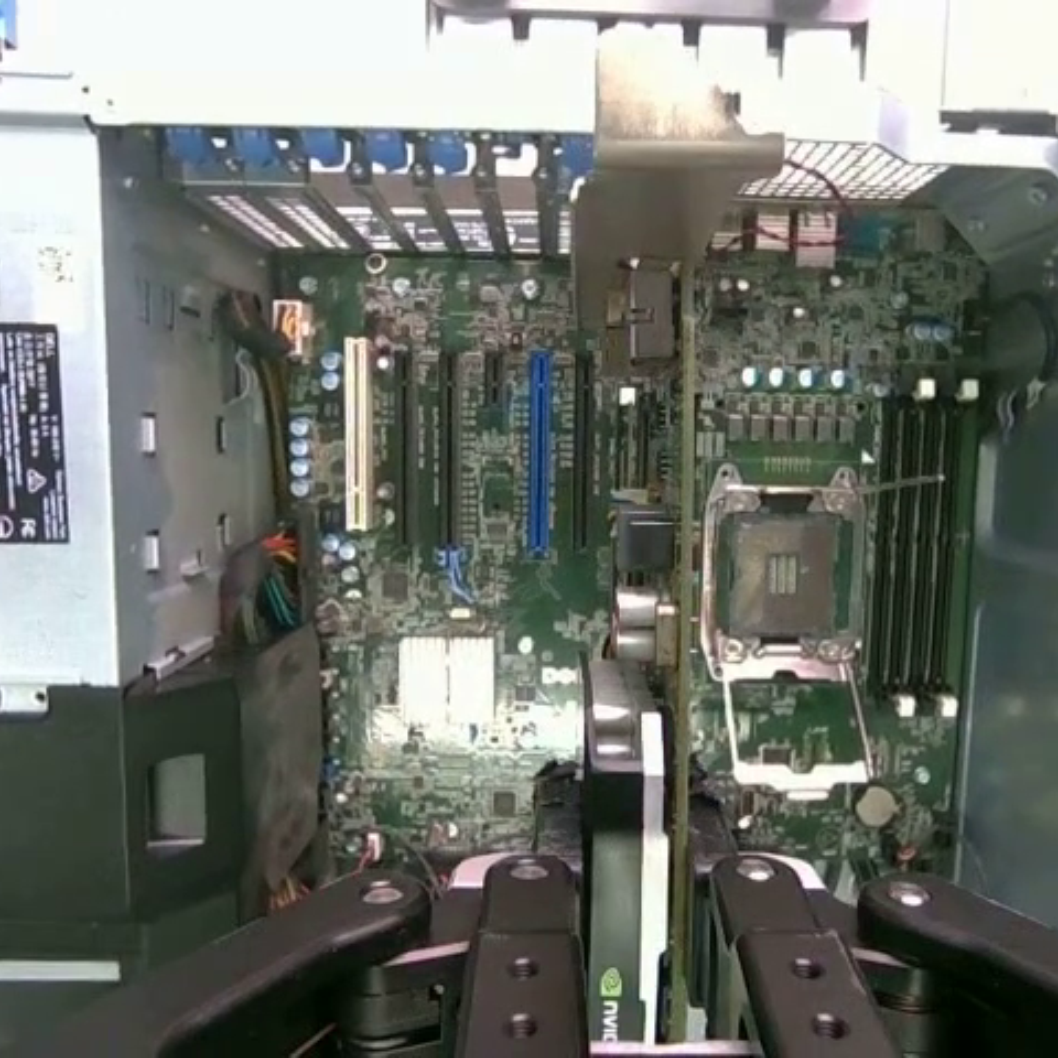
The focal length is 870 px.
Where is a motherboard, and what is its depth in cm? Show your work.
Location: (450, 684)
Edge pixels: (319, 538), (967, 541)
Size in pixels = √((967 − 319)² + (541 − 538)²) = 648 px
Actual size ≈ 30.3 cm
Distance = focal length × actual size / size in pixels = 870 × 30.3 / 648 = 40.7 cm
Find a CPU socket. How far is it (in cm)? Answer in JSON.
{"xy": [783, 576], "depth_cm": 40.8}
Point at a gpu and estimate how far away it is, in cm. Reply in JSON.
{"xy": [631, 818], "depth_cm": 12.6}
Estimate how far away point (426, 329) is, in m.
0.393
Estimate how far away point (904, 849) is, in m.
0.419
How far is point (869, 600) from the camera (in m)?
0.411
